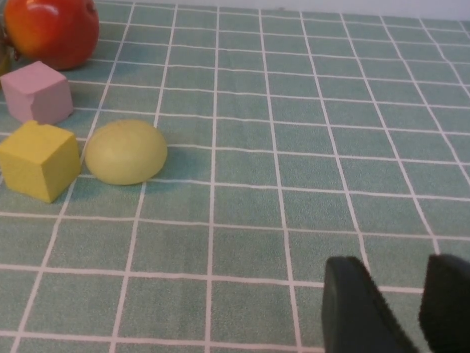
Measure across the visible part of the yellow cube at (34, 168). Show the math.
Actual size ≈ 4.9 cm
Endpoints: (25, 194), (50, 125)
Size in the image = √((50 − 25)² + (194 − 125)²) = 73 px
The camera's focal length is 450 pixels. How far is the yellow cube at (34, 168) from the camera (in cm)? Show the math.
Distance from the camera = focal length × actual size / size in the image = 450 × 4.9 / 73 = 30.2 cm
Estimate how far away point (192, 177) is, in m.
0.33
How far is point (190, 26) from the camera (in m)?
0.52
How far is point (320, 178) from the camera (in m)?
0.34
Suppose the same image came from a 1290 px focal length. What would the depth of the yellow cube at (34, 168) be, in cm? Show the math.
Distance from the camera = focal length × actual size / size in the image = 1290 × 4.9 / 73 = 86.6 cm
